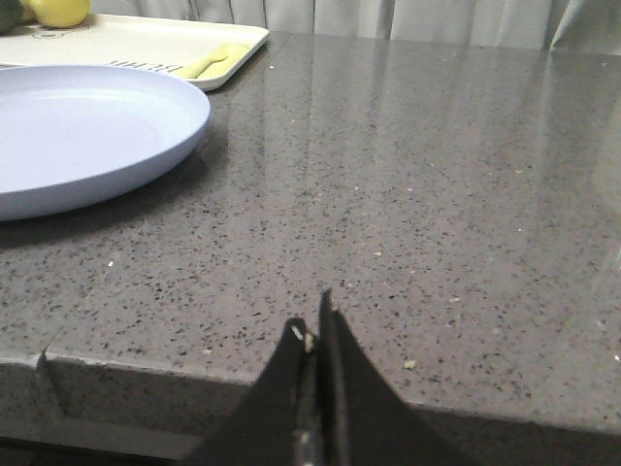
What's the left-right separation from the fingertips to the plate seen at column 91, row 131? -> 16.4 cm left
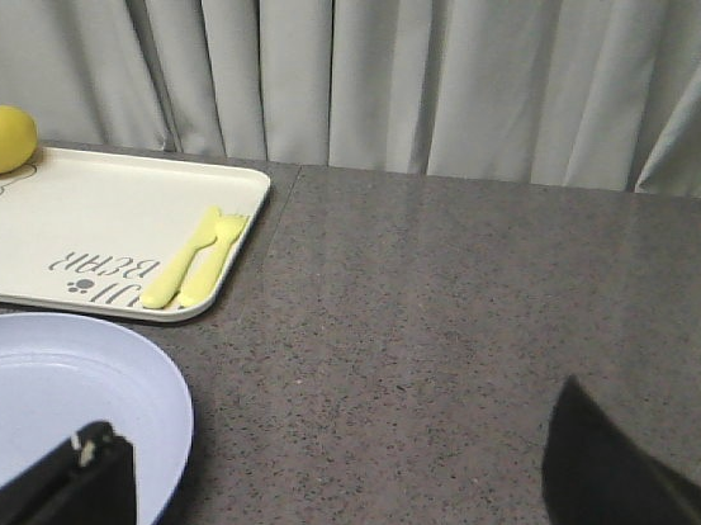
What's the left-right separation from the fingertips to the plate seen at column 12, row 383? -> 19.7 cm left
